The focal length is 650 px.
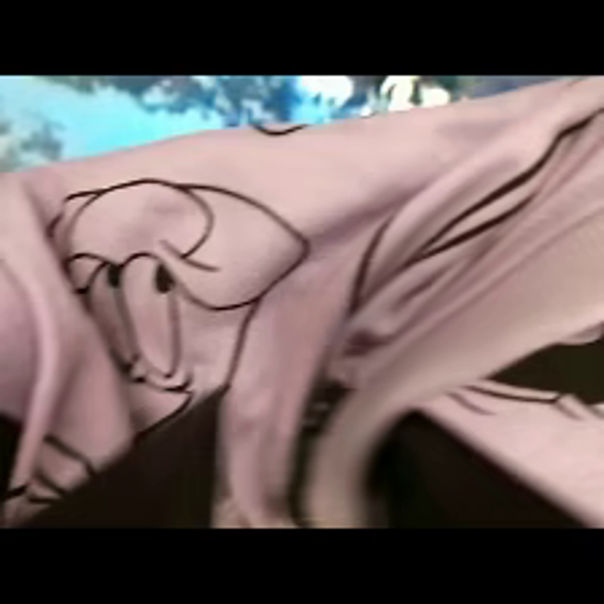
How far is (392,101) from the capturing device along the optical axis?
16.0cm

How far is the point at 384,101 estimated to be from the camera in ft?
0.526

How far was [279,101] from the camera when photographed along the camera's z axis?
0.165 meters

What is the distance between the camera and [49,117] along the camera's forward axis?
178mm

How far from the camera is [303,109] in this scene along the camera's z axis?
16.4 cm

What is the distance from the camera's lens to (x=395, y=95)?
0.159 metres
